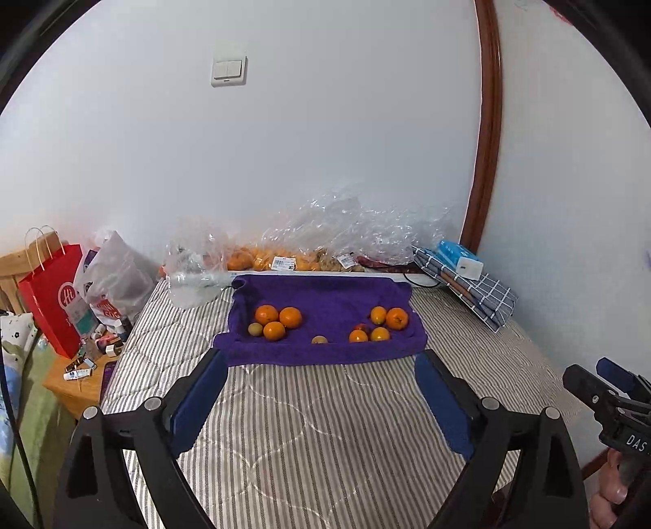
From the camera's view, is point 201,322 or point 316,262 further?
point 316,262

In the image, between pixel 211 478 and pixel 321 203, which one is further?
pixel 321 203

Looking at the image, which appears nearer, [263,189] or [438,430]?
[438,430]

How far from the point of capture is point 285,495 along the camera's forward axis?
203 mm

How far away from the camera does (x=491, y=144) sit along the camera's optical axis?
59.3 cm

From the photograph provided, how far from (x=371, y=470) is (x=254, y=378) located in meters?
0.215

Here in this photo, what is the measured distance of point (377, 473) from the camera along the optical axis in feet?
0.763

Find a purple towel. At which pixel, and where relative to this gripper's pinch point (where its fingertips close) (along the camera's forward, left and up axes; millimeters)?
[326,299], offset (403, -10, -3)

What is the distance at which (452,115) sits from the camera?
0.576m

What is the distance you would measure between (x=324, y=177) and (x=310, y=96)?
0.231m

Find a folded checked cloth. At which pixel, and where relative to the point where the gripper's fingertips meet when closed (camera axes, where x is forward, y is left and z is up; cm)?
[468, 285], offset (38.9, -34.8, 2.6)

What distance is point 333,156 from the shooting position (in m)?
0.604

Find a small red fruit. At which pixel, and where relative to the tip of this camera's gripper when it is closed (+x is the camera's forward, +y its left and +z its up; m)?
(361, 326), offset (0.324, -0.074, -0.048)

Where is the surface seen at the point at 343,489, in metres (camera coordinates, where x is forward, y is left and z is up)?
(0.215, -0.025, -0.239)

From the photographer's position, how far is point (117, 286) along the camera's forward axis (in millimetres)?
480

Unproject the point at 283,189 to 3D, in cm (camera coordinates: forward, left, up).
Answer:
(62.3, 9.9, 24.3)

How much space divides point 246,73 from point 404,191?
559mm

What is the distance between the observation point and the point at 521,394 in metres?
0.320

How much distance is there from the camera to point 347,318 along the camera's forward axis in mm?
486

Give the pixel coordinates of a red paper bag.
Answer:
(53, 293)

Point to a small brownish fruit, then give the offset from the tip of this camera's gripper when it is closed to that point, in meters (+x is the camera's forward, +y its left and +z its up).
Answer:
[320, 340], offset (0.271, 0.002, -0.060)

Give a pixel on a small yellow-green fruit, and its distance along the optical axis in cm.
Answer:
(255, 328), 41.7 cm

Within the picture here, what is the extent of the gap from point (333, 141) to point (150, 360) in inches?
25.37
